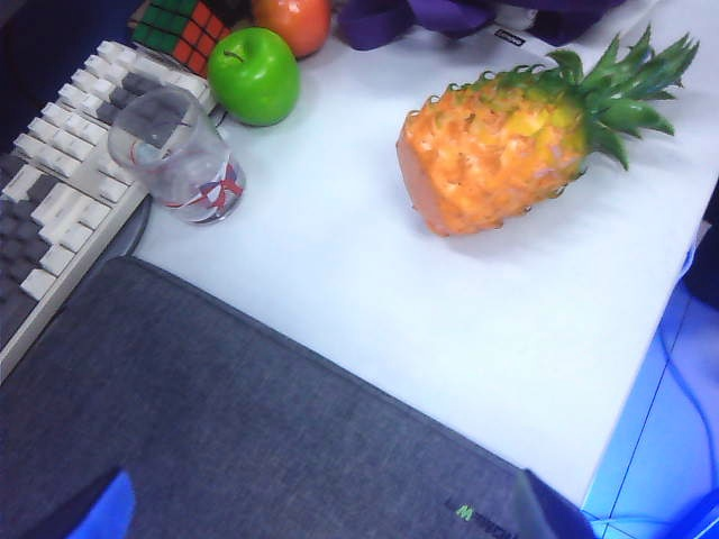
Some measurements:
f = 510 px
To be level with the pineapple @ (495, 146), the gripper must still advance 247 millimetres.
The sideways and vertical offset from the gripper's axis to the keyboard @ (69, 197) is 252 millimetres left and 78 millimetres down.
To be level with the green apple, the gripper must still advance 397 millimetres.
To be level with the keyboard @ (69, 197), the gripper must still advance 349 millimetres.
